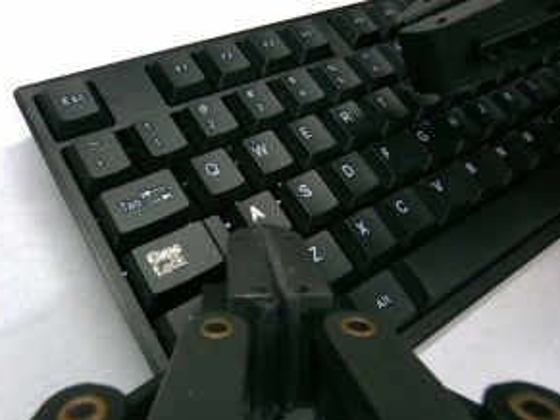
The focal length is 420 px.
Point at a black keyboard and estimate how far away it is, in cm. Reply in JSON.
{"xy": [258, 126], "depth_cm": 14.0}
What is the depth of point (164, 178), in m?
0.12
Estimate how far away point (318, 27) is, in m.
0.17
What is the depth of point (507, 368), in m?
0.14
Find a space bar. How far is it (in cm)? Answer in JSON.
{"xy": [457, 255], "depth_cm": 13.4}
